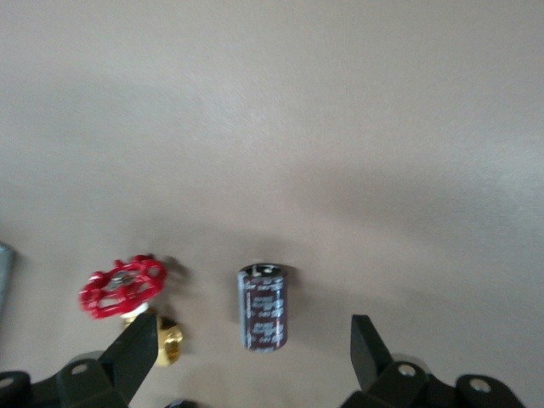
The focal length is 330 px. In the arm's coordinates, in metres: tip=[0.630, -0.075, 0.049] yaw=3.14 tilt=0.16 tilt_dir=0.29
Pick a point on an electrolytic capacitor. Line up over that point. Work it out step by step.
Electrolytic capacitor: pixel (263, 308)
Spot straight below the gripper: (264, 307)
Gap right in the picture ≈ -0.001 m
Gap up in the picture ≈ -0.001 m
Picture right, in the arm's axes = (cos(yaw), sin(yaw)) = (cos(3.14), sin(3.14)) = (-1.000, 0.002)
Picture up, in the arm's axes = (-sin(yaw), cos(yaw)) = (-0.002, -1.000)
Move = gap right · picture right + gap up · picture up = -0.001 · (-1.000, 0.002) + (-0.001) · (-0.002, -1.000) = (0.001, 0.001) m
New position = tip + move = (0.630, -0.075) + (0.001, 0.001) = (0.631, -0.074) m
Distance to move = √(0.001² + 0.001²) = 0.001 m
Lined up before the move (within 0.02 m)? 0.001 < 0.02, so yes
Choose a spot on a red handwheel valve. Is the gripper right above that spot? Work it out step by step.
Red handwheel valve: pixel (127, 293)
Spot straight below the gripper: (264, 307)
Gap right in the picture ≈ -0.078 m
Gap up in the picture ≈ 0.010 m
Picture right, in the arm's axes = (cos(yaw), sin(yaw)) = (cos(3.14), sin(3.14)) = (-1.000, 0.002)
Picture up, in the arm's axes = (-sin(yaw), cos(yaw)) = (-0.002, -1.000)
Move = gap right · picture right + gap up · picture up = -0.078 · (-1.000, 0.002) + 0.010 · (-0.002, -1.000) = (0.078, -0.010) m
New position = tip + move = (0.630, -0.075) + (0.078, -0.010) = (0.708, -0.085) m
Distance to move = √(0.078² + (-0.010)²) = 0.079 m
Lined up (within 0.02 m)? 0.079 ≥ 0.02, so no
